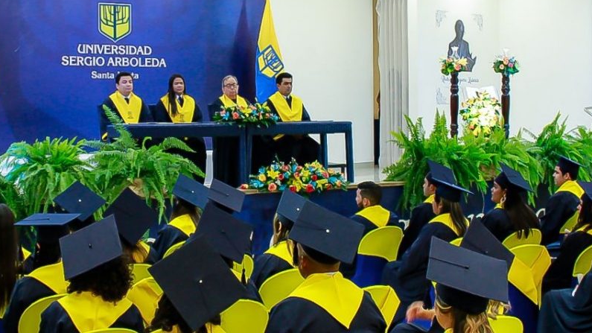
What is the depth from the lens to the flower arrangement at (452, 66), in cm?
878.9
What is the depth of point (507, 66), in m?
8.906
